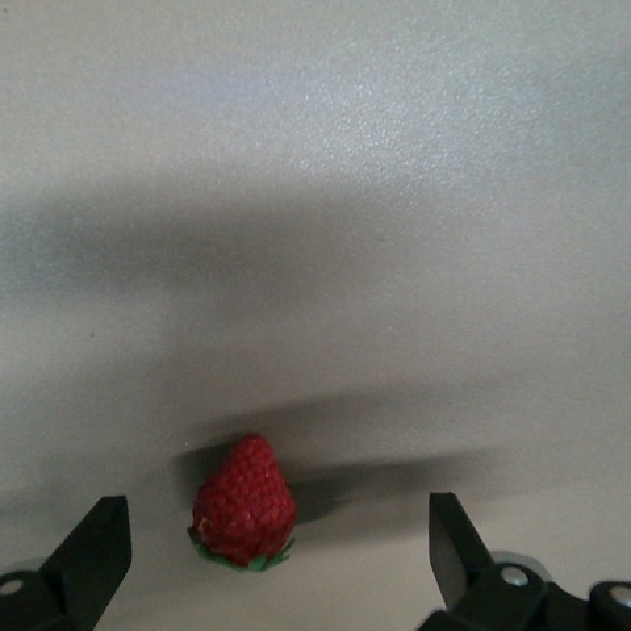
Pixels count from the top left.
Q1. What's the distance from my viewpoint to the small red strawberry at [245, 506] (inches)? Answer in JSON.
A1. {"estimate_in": 5.7}

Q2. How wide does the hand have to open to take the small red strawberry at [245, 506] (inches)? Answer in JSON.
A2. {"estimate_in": 1.1}

